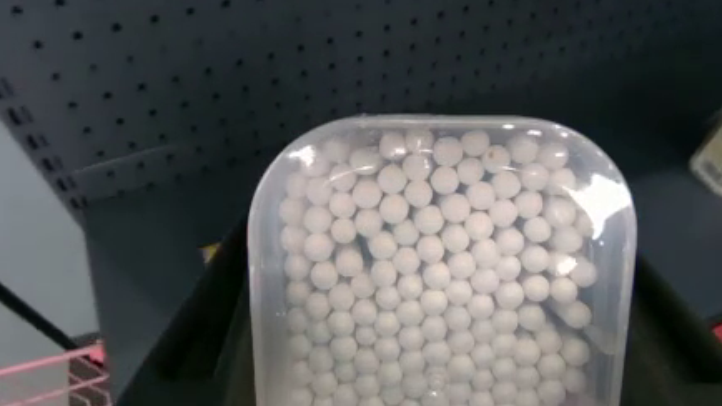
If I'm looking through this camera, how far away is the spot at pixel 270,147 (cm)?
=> Maybe 50.1 cm.
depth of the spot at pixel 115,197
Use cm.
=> The depth is 47.6 cm.
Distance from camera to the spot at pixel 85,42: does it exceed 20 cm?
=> Yes
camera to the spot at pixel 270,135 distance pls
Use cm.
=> 48.8 cm or so.
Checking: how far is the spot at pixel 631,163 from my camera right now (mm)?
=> The spot at pixel 631,163 sits about 495 mm away.
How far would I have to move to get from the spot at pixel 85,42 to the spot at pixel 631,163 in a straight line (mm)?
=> roughly 457 mm
